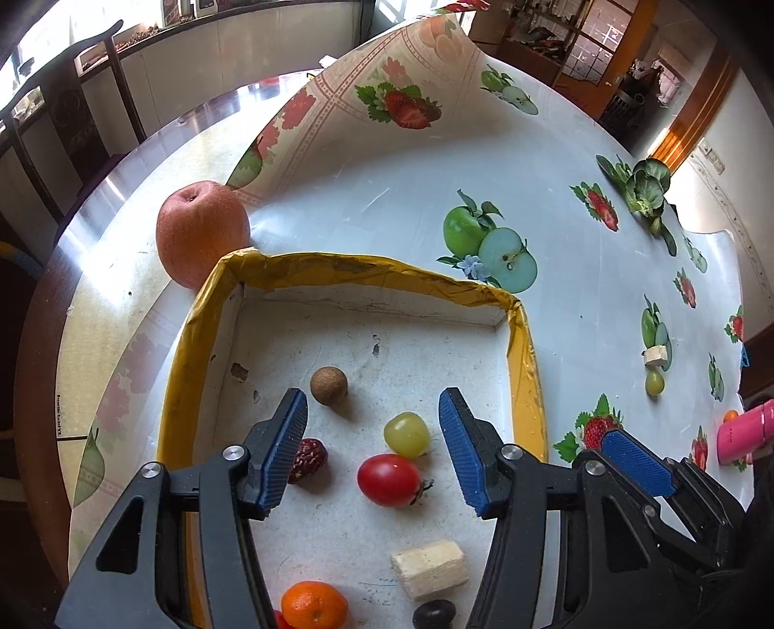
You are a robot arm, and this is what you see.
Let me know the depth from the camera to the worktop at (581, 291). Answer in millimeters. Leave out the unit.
232
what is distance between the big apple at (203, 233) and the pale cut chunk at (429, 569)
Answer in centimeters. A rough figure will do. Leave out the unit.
22
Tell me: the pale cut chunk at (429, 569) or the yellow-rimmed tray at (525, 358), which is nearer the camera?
pale cut chunk
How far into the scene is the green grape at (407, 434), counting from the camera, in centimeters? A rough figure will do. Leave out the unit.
15
